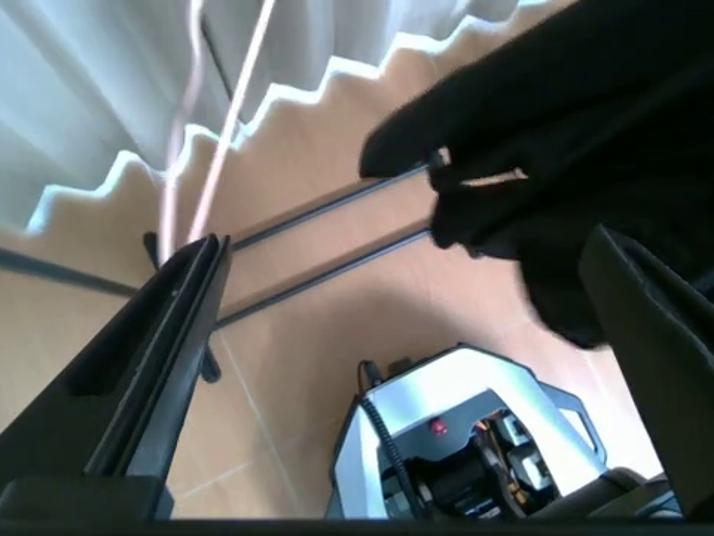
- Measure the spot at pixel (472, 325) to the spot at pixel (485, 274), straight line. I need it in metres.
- ~0.14 m.
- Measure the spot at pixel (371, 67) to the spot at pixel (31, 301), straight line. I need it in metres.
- ~1.07 m.
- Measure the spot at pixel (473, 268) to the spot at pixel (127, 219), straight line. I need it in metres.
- ~0.91 m.
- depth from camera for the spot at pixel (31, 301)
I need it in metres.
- ~1.23 m.
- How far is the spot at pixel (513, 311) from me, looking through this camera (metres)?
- ~1.29 m.
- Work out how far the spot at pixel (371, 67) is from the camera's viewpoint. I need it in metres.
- ~1.36 m.
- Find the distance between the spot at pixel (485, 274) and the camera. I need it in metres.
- ~1.30 m.
